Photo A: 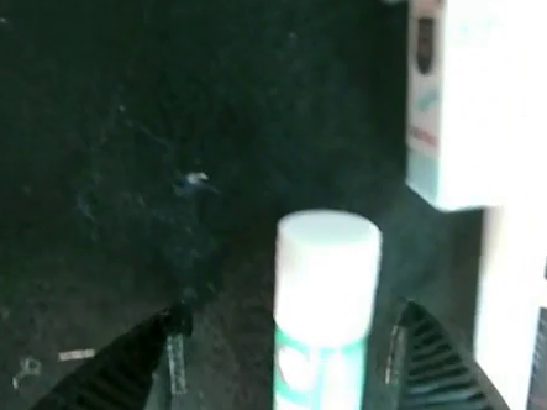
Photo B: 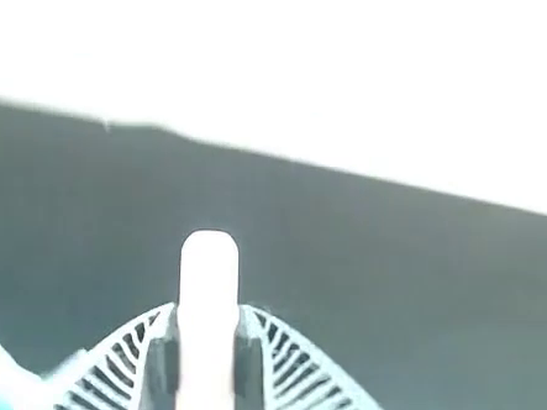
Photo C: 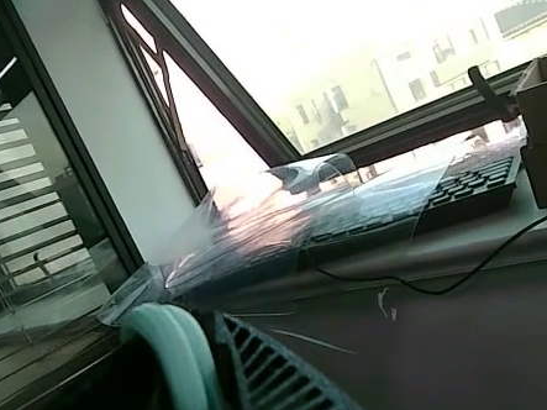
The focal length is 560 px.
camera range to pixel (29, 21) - 71.8cm
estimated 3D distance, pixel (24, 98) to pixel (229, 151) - 30.8cm
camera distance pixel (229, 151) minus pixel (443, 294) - 37.8cm
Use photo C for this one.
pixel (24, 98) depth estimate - 71.0cm
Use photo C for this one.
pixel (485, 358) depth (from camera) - 50.6cm
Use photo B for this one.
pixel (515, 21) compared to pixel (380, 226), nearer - pixel (515, 21)
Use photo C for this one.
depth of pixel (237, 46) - 90.4cm
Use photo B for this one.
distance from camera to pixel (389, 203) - 44.9cm
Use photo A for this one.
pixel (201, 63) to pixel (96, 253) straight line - 5.4cm
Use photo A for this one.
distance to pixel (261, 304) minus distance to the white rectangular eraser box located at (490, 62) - 3.7cm
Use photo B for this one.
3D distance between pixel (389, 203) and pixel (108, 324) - 23.4cm
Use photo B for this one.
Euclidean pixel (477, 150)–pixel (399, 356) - 15.1cm
